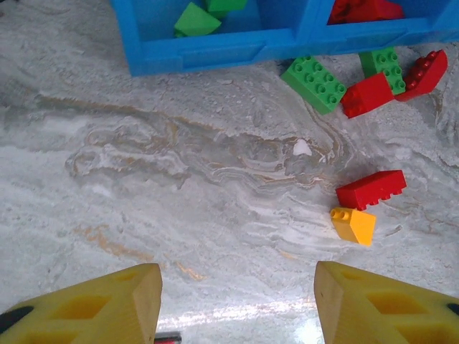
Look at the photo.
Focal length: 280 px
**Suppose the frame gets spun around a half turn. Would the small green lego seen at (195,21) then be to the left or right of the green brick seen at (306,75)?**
right

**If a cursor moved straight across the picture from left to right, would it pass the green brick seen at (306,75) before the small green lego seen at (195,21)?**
no

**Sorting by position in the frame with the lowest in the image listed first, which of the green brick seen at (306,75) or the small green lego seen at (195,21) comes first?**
the green brick

